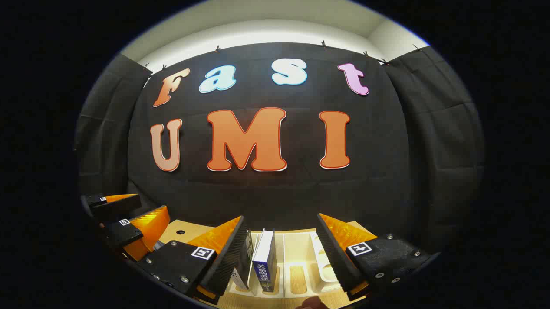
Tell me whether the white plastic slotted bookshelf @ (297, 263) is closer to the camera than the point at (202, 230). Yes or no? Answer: yes
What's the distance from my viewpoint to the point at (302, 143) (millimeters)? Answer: About 609 millimeters.
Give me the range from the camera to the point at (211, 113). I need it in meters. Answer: Maybe 0.598 meters.
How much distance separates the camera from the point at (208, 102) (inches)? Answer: Looks like 23.7 inches.
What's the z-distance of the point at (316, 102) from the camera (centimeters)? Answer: I'd estimate 59.9 centimeters.
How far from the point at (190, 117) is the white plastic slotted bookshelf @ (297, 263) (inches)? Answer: They're about 35.0 inches apart.
